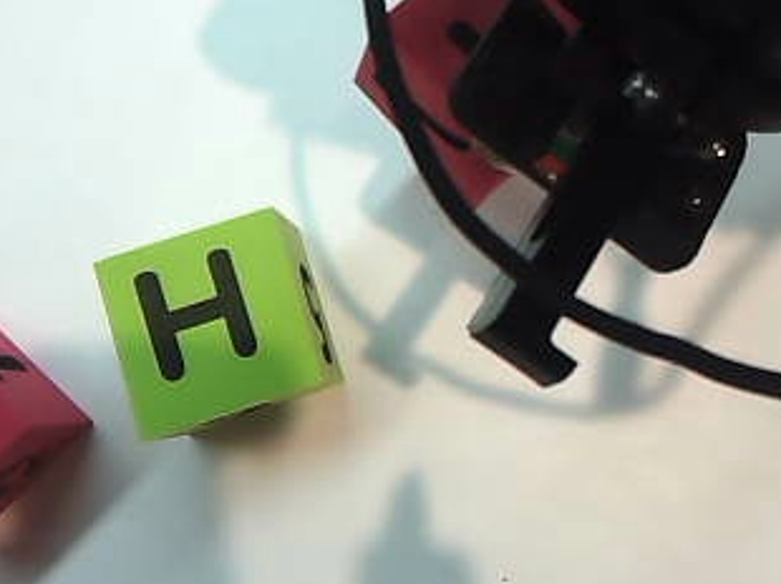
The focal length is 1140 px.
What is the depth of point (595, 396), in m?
0.363
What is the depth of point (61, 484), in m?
0.351
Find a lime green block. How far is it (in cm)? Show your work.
Position in the image: (217, 323)
Endpoints: (120, 353), (315, 292)
Size in the image = √((315 − 120)² + (353 − 292)²) = 204 px
True size ≈ 5.4 cm
Depth = focal length × true size / size in the image = 1140 × 5.4 / 204 = 30.2 cm
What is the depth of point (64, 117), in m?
0.370
